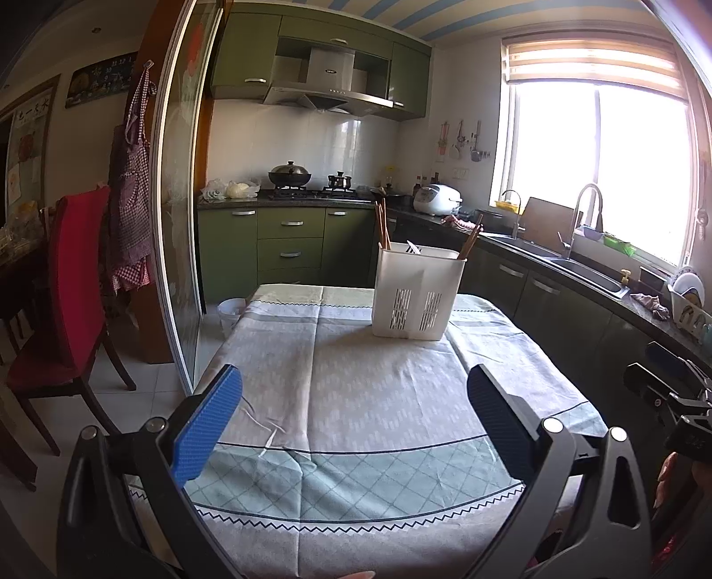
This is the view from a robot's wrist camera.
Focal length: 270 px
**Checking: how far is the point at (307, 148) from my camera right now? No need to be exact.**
Maybe 207 cm.

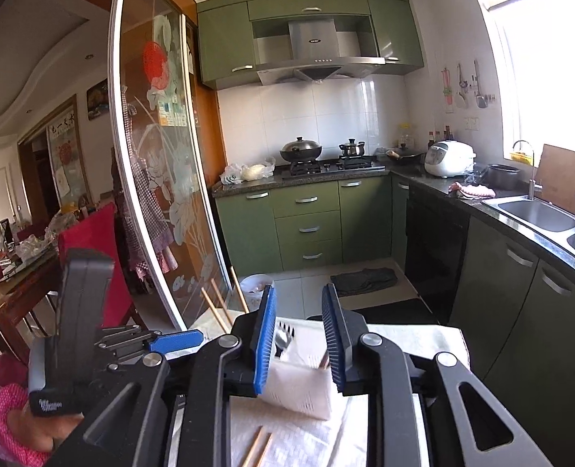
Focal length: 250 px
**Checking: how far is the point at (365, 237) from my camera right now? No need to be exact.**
Maybe 182 cm.

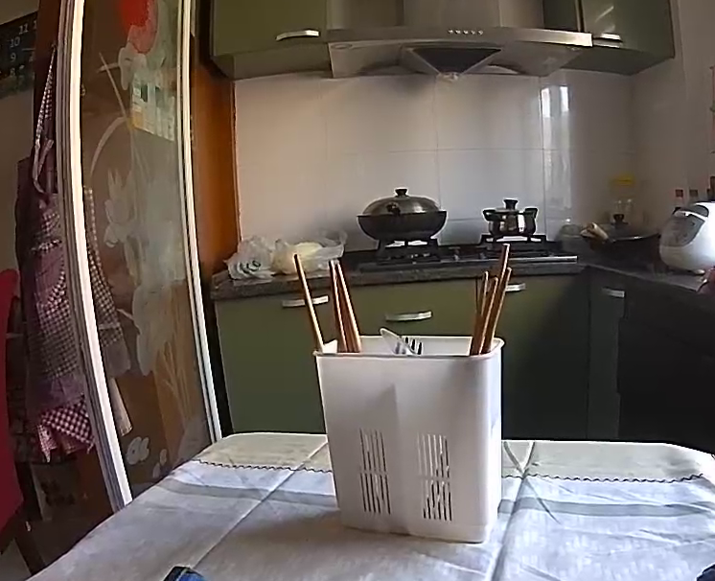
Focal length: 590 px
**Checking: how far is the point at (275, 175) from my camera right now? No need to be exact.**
Maybe 242 cm.

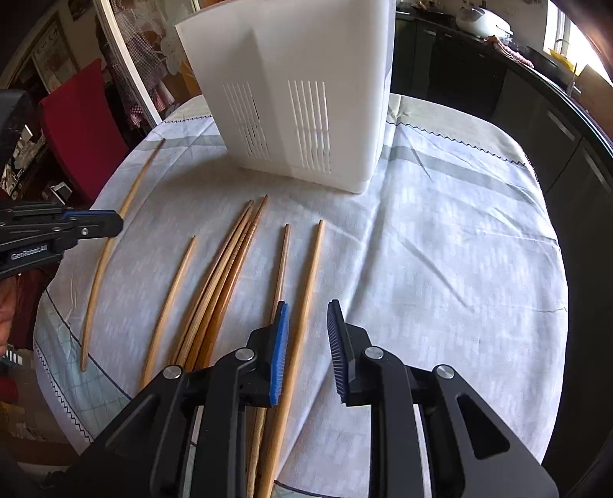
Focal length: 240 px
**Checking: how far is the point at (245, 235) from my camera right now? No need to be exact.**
Maybe 18 cm.

